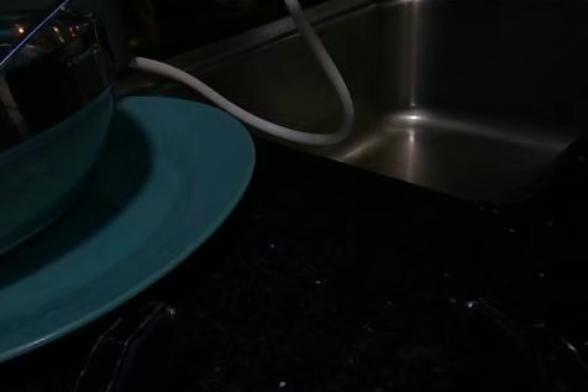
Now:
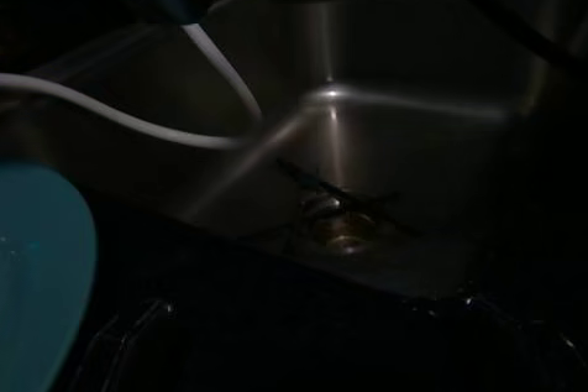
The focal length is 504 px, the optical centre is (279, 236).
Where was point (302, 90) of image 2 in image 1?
[384, 112]
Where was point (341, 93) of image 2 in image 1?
[421, 118]
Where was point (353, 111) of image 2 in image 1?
[430, 135]
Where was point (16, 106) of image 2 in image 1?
[152, 87]
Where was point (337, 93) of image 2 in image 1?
[418, 117]
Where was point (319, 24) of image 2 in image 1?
[408, 53]
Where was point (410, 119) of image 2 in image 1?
[483, 147]
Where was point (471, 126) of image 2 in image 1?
[541, 159]
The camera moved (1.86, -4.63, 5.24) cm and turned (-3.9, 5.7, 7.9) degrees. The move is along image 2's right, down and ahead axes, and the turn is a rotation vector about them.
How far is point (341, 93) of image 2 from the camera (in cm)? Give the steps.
Same point in image 1: (421, 118)
Lens distortion: small
Corrected for the turn = (421, 118) rotated by (3.9, -5.7, -7.9) degrees = (351, 69)
Shift in y = 69 − 93 = -24 px
Pixels from centre = 69 − 236 = -167 px
Depth = (focal length × move down − pixels from centre × move ahead) / shift = (504 × (-4.63) − (-167) × 5.24) / (-24) = (-2333.52 − (-875.08)) / (-24) = -1458.44 / (-24) = 60.8 cm
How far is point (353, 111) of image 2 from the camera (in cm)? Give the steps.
Same point in image 1: (430, 135)
Lens distortion: small
Corrected for the turn = (430, 135) rotated by (3.9, -5.7, -7.9) degrees = (362, 85)
Shift in y = 85 − 111 = -26 px
Pixels from centre = 85 − 236 = -151 px
Depth = (focal length × move down − pixels from centre × move ahead) / shift = (504 × (-4.63) − (-151) × 5.24) / (-26) = (-2333.52 − (-791.24)) / (-26) = -1542.28 / (-26) = 59.3 cm
